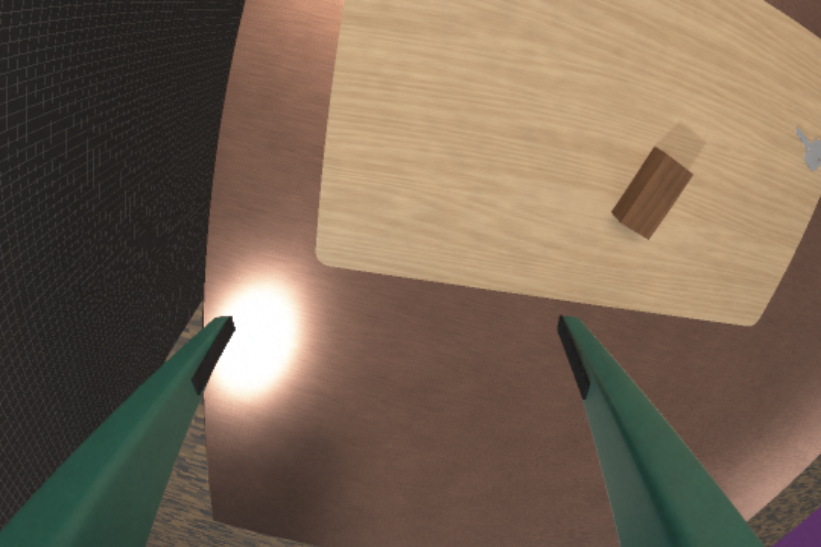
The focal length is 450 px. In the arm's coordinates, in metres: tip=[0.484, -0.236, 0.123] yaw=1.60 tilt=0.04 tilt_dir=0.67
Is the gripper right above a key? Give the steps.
Key: at (812, 151)
Going straight down, the gripper lands at: (406, 130)
Error right in the image: about 0.350 m
Error up in the image: about 0.007 m, ignoring height (the point only appears below the landing spot because of the viewpoint)
Image right, in the arm's axes = (cos(yaw), sin(yaw)) = (cos(1.60), sin(1.60)) = (-0.029, 1.000)
Image up, in the arm's axes = (-sin(yaw), cos(yaw)) = (-1.000, -0.029)
Move = error right * image right + error up * image up = 0.350 * (-0.029, 1.000) + 0.007 * (-1.000, -0.029) = (-0.017, 0.350) m
Target = tip + move = (0.484, -0.236) + (-0.017, 0.350) = (0.467, 0.114) m
Distance to move = sqrt((-0.017)^2 + 0.350^2) = 0.350 m
Lined up (within 0.02 m)? 0.350 >= 0.02, so no
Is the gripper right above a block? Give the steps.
Block: at (651, 193)
Going straight down, the gripper lands at: (406, 130)
Error right in the image: about 0.172 m
Error up in the image: about -0.037 m
Image right, in the arm's axes = (cos(yaw), sin(yaw)) = (cos(1.60), sin(1.60)) = (-0.029, 1.000)
Image up, in the arm's axes = (-sin(yaw), cos(yaw)) = (-1.000, -0.029)
Move = error right * image right + error up * image up = 0.172 * (-0.029, 1.000) + (-0.037) * (-1.000, -0.029) = (0.032, 0.173) m
Target = tip + move = (0.484, -0.236) + (0.032, 0.173) = (0.516, -0.063) m
Distance to move = sqrt(0.032^2 + 0.173^2) = 0.176 m
Lined up (within 0.02 m)? 0.176 >= 0.02, so no
